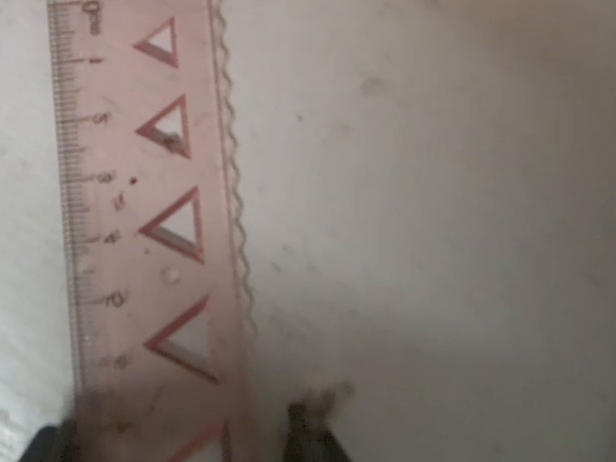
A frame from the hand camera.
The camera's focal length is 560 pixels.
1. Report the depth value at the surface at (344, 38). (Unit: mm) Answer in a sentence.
The distance between the lens and the surface at (344, 38) is 96 millimetres.
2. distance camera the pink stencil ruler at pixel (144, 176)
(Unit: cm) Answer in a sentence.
The camera sees the pink stencil ruler at pixel (144, 176) at a depth of 9.0 centimetres.
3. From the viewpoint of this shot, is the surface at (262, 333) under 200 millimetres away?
yes
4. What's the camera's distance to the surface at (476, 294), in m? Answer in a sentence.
The surface at (476, 294) appears at a camera distance of 0.106 metres.
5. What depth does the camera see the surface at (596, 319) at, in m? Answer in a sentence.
In this image, the depth of the surface at (596, 319) is roughly 0.111 metres.
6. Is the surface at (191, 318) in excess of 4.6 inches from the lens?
no
